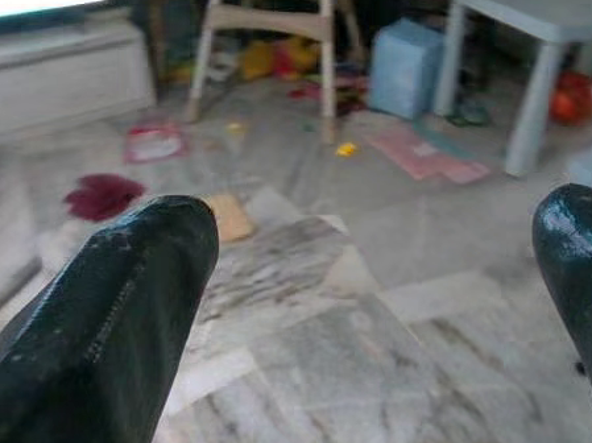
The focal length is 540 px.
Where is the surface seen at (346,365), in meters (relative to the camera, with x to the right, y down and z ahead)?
(0.098, 0.279, 1.053)

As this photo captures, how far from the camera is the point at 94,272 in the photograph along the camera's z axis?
7.0cm

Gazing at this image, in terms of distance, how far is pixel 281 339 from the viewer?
3.635 ft

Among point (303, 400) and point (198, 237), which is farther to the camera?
point (303, 400)

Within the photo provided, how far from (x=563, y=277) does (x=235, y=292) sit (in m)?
1.16

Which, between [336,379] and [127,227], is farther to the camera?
[336,379]

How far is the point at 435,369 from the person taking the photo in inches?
40.77

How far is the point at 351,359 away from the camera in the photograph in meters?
1.06

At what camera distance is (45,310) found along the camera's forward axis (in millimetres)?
65

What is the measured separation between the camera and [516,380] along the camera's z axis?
1009mm

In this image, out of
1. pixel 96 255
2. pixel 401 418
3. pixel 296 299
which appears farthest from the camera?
pixel 296 299

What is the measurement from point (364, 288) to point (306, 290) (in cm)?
13.0

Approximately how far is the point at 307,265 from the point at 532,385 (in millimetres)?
542

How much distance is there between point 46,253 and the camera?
1339 mm

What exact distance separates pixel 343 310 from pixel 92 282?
111.8 centimetres

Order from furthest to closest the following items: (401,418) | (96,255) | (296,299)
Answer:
(296,299), (401,418), (96,255)

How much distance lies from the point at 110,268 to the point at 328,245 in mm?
1260

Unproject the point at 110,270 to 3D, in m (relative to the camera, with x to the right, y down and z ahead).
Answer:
(-0.023, 0.006, 0.070)

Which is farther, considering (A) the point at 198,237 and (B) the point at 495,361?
(B) the point at 495,361

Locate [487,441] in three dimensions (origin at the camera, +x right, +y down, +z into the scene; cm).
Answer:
(33.1, 38.0, 92.3)

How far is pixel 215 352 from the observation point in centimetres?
109.2

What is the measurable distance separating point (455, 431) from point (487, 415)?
6.9 centimetres

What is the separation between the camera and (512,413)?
960 millimetres
